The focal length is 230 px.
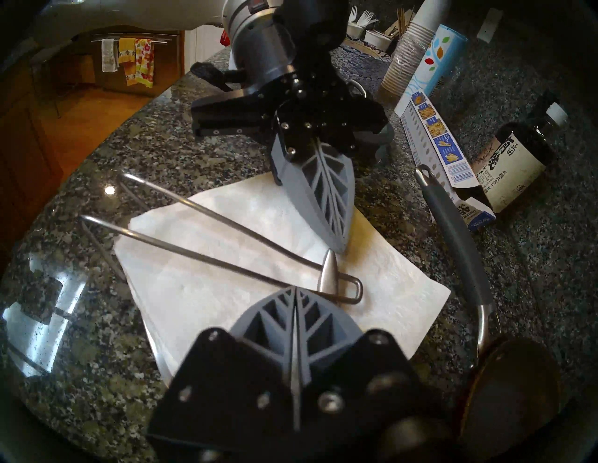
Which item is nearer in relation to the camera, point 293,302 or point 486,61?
point 293,302

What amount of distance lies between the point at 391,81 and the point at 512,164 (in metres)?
0.455

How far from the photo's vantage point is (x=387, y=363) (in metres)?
0.061

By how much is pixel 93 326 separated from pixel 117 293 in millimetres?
29

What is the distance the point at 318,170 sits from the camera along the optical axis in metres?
0.154

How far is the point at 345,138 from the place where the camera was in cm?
17.2

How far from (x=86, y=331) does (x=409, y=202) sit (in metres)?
0.363

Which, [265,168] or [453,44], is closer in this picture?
[265,168]

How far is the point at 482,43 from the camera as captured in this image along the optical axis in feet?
1.377

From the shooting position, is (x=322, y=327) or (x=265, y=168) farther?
(x=265, y=168)

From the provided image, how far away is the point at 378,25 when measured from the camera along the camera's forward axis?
0.730m

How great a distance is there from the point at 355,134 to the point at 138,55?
6.831 ft

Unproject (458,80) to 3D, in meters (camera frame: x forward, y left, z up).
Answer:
(0.516, -0.443, 0.404)

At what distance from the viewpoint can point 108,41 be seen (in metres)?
1.274

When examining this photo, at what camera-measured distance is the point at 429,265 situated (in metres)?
0.244

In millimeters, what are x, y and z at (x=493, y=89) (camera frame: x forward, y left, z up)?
(398, -439, 310)

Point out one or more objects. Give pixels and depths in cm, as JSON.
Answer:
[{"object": "foil box", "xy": [437, 140], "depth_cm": 31.2}]

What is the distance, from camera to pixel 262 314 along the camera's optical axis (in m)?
0.086
